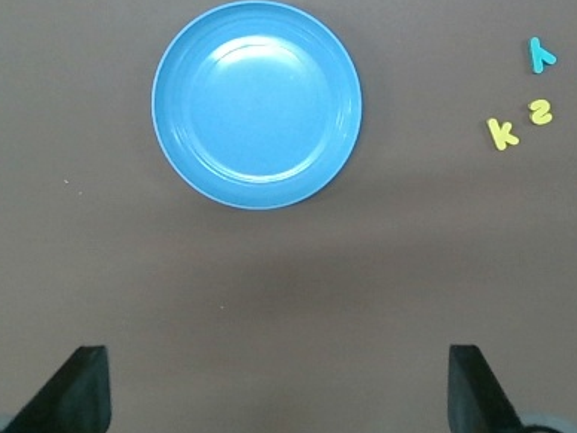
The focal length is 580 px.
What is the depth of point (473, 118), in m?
0.570
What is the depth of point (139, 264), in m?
0.588
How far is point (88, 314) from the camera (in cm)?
59.6
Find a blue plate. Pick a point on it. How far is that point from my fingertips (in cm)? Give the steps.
Where the fingertips would meet: at (280, 358), depth: about 16.4 cm
Blue plate: at (258, 92), depth: about 55.9 cm
Forward = object depth - fingertip depth = 55.9 - 16.4 = 39.5 cm
Right of the fingertips: about -4.7 cm
Down from the fingertips: about -10.8 cm
Distance = sqrt(forward^2 + right^2 + down^2) = sqrt(39.5^2 + (-4.7)^2 + (-10.8)^2) = 41.2 cm
